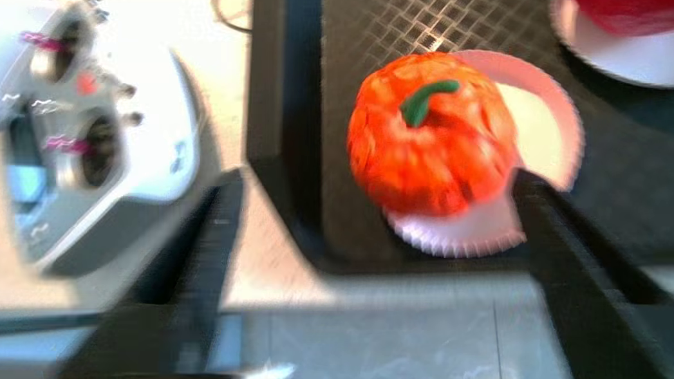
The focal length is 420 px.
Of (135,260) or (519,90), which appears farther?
(135,260)

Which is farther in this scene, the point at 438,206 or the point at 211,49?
the point at 211,49

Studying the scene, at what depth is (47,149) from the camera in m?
0.298

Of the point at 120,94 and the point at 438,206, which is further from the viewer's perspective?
the point at 120,94

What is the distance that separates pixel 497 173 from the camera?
17.8 centimetres

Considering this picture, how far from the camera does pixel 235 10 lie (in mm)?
344

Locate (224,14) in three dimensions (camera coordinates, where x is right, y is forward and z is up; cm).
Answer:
(-9.4, 34.7, 14.5)

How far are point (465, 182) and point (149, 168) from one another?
0.623 ft

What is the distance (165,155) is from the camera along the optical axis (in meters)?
0.265

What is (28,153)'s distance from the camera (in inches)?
12.21

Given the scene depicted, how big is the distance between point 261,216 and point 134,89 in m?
0.115

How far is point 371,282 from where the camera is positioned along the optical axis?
23.6 cm

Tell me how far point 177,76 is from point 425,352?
0.910 meters

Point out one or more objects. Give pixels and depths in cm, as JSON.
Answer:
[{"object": "black tray", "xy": [640, 172], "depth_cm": 19.0}]

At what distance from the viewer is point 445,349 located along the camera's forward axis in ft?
3.226

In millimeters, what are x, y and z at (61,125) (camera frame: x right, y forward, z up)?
(-193, 293, 45)

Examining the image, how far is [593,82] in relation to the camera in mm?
210

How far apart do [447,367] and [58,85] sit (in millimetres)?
953
